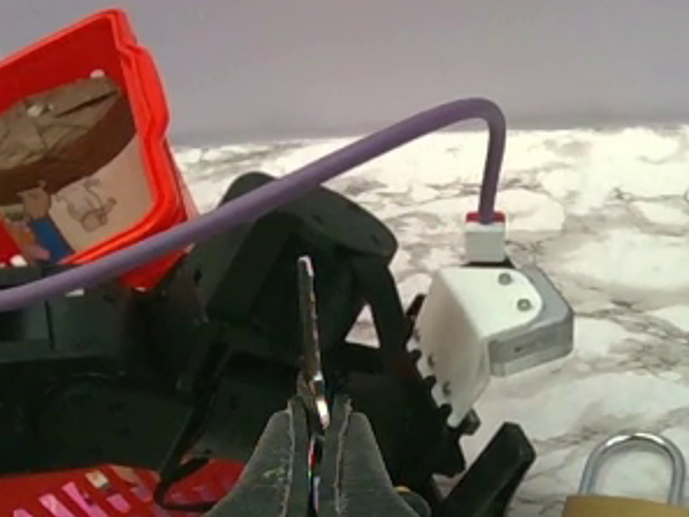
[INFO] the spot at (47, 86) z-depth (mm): 667
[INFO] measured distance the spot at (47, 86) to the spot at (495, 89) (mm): 366
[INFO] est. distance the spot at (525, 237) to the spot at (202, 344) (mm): 392
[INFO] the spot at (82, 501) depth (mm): 513
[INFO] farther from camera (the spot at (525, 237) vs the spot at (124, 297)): spot at (525, 237)
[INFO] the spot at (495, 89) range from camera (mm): 791
